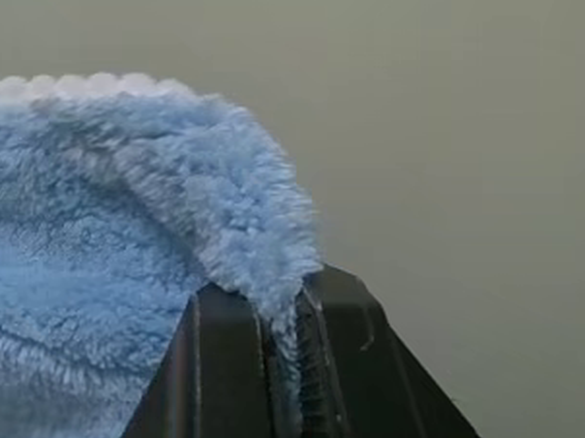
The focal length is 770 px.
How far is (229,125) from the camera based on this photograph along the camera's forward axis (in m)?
0.096

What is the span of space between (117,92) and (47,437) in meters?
0.047

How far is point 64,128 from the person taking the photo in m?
0.099

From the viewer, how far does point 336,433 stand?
69 millimetres

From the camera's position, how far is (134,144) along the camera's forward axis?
9.7cm

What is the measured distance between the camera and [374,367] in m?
0.075

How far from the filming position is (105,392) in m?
0.096

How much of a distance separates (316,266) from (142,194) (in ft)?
0.081

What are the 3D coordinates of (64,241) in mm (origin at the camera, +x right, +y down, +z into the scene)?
(-31, 3, 102)

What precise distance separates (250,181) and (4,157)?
0.036 m

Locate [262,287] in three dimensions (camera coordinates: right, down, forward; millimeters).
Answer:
(-3, 8, 86)

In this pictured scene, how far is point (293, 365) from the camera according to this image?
0.081 m

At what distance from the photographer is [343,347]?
7.7 centimetres

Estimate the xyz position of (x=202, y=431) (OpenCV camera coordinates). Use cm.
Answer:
(-0.8, 1.9, 6.7)

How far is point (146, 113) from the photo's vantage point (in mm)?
97

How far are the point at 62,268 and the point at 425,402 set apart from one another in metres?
0.052

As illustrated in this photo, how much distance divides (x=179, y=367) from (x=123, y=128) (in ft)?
0.120
